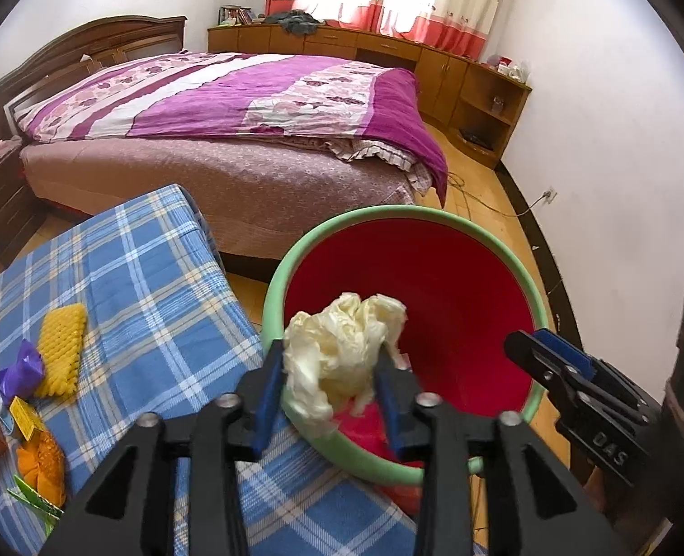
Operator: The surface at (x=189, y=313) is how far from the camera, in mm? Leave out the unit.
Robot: 193
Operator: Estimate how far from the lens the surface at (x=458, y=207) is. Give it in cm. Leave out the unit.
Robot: 141.2
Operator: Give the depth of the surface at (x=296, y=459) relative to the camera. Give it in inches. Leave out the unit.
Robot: 5.6
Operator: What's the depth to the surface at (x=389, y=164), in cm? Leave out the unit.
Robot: 54.5
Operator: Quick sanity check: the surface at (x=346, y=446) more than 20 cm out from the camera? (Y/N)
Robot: N
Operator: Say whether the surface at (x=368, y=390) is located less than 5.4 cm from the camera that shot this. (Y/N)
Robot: N
